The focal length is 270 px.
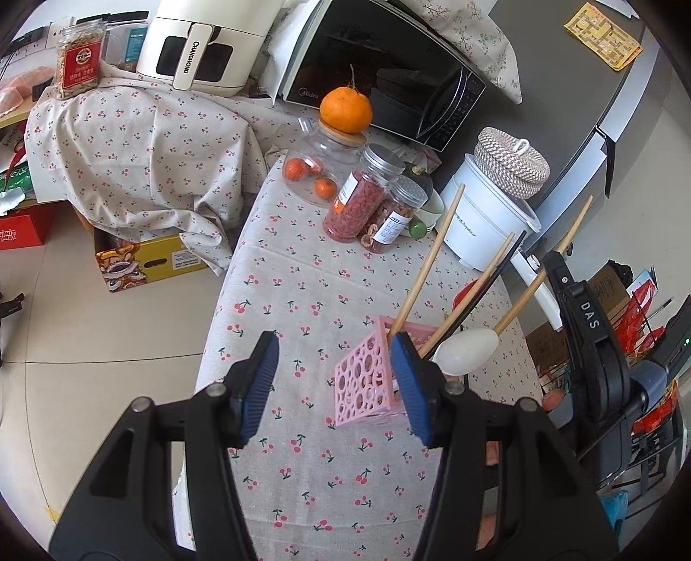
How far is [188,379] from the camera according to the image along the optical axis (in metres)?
0.453

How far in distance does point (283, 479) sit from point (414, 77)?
664mm

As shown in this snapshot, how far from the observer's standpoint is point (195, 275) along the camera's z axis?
23.48 inches

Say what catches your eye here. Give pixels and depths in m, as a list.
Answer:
- holder stand spice jars [367,203]: 0.348 m
- white spoon [467,352]: 0.176 m
- cherry-print tablecloth [302,302]: 0.303 m
- orange [346,108]: 0.328 m
- pink perforated utensil holder [367,384]: 0.191 m

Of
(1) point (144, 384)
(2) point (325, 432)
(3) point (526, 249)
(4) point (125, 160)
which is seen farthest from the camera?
(3) point (526, 249)

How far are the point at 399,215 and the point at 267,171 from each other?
0.971ft

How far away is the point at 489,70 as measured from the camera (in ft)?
1.297

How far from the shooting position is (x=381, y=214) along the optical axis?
0.374 m

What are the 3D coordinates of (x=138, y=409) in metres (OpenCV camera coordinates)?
(-0.063, 0.045, 0.060)

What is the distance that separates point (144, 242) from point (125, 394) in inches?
12.33

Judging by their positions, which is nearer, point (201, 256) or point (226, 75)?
point (226, 75)

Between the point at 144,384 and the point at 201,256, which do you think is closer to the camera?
the point at 144,384

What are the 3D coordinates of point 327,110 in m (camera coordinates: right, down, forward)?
(-0.010, -0.233, 0.336)

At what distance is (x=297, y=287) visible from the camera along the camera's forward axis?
313 mm

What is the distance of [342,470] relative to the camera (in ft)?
0.649

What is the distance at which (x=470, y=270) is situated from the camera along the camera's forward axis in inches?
20.91

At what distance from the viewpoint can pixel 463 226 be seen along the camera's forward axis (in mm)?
484

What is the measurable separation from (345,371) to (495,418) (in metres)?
0.187
